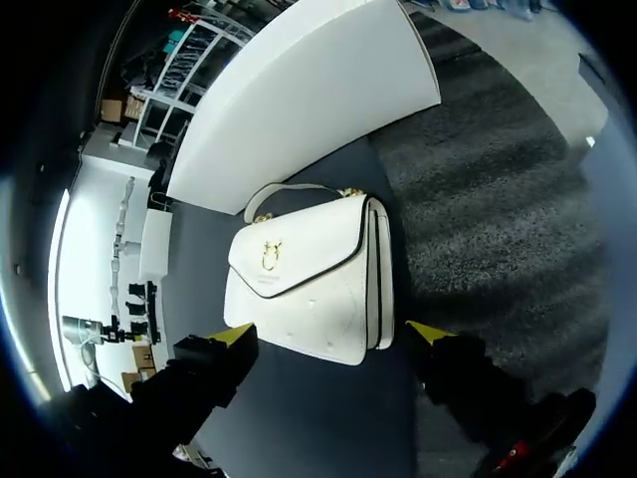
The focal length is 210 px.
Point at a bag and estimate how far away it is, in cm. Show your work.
Location: (310, 285)
Endpoints: (309, 207), (309, 355)
Apparent span = 355 - 207 = 148 px
True span ≈ 12.2 cm
Depth = focal length · true span / apparent span = 210 · 12.2 / 148 = 17.3 cm
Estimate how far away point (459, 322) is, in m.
0.144
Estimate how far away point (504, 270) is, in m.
0.127
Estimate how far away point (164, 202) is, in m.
1.578
